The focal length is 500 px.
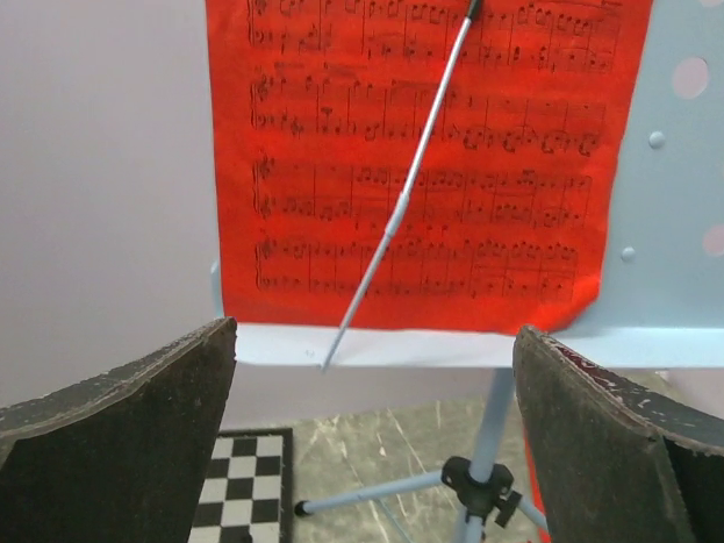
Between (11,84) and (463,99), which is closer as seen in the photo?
(463,99)

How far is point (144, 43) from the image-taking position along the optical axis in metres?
0.536

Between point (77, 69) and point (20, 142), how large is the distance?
0.103m

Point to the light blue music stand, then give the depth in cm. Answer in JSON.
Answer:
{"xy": [716, 305], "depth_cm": 29.3}

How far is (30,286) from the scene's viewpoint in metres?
0.635

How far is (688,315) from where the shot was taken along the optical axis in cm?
29.5

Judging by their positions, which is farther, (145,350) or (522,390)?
(145,350)

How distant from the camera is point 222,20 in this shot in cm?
23.7

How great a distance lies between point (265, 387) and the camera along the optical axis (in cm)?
78.4

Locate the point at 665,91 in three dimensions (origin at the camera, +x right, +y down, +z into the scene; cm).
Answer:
(15.6, -9.2, 24.6)

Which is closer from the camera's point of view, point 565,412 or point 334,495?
point 565,412

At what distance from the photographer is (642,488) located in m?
0.069

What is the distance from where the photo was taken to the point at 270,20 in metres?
0.235

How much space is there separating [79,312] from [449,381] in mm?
570

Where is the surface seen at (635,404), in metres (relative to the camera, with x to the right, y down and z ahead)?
(0.048, 0.023, 0.084)

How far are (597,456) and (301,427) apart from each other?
2.516 ft

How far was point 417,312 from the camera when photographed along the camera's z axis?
28.3cm

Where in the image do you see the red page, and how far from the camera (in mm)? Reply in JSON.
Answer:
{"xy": [424, 152], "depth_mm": 254}

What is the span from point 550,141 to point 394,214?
90mm
